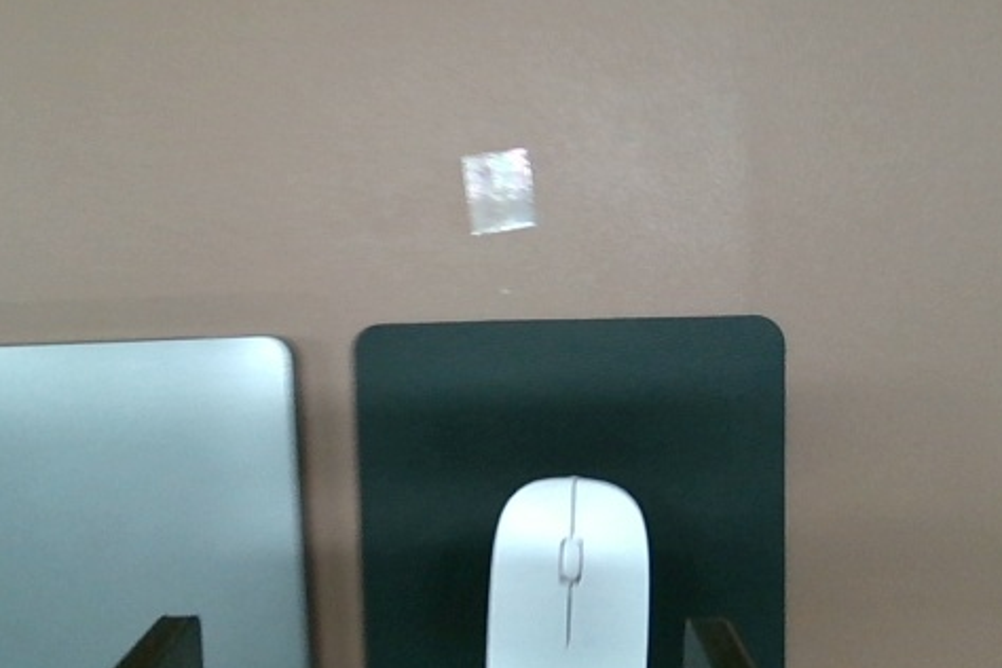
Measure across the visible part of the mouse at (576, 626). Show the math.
True size ≈ 6.0 cm
Opposite edges: (488, 624), (648, 628)
Size in the image = sqrt((648 - 488)^2 + (628 - 624)^2) = 160 px
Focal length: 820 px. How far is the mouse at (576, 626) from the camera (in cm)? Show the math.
Depth = focal length * true size / size in the image = 820 * 6.0 / 160 = 30.8 cm
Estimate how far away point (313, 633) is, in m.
0.322
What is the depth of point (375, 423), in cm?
31.5
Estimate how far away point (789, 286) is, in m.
0.304
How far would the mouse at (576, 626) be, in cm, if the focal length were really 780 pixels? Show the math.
Depth = focal length * true size / size in the image = 780 * 6.0 / 160 = 29.2 cm
